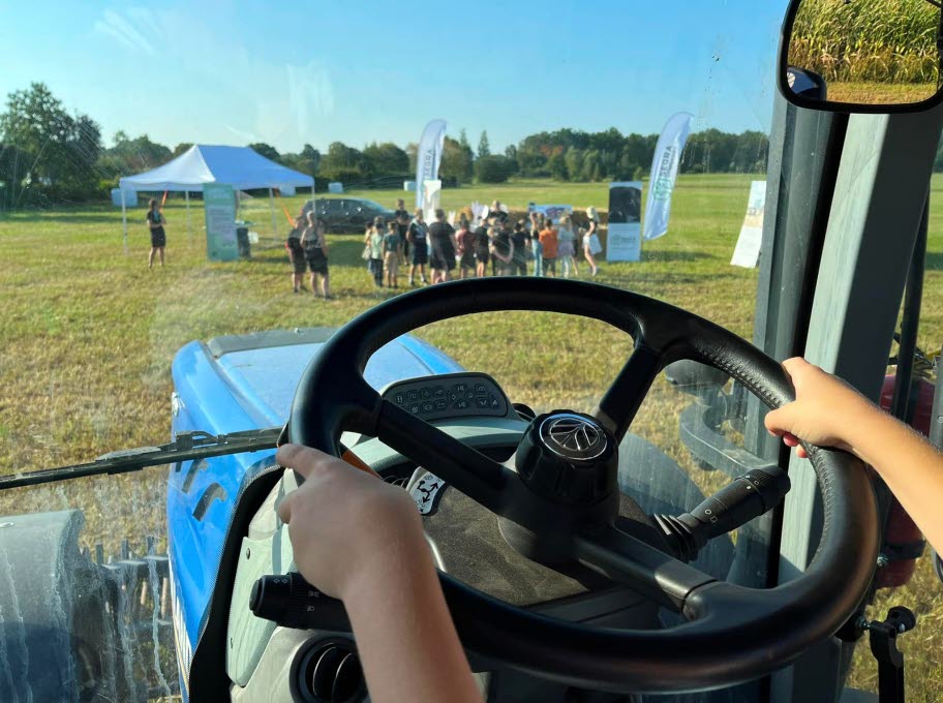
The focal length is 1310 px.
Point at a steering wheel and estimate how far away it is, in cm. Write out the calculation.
Position in the image: (590, 509)
Edges: (334, 335), (830, 633)
Size in pixels = sqrt((830 - 334)**2 + (633 - 335)**2) = 579 px
True size ~ 40.9 cm
Depth = focal length * true size / size in pixels = 1310 * 40.9 / 579 = 92.5 cm
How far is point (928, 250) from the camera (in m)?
1.264
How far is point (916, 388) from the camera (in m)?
1.305
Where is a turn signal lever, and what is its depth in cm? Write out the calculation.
Position in the image: (725, 511)
Edges: (668, 542), (787, 475)
Size in pixels = sqrt((787 - 668)**2 + (542 - 475)**2) = 137 px
True size ~ 10.5 cm
Depth = focal length * true size / size in pixels = 1310 * 10.5 / 137 = 100.4 cm
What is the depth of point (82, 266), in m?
1.006
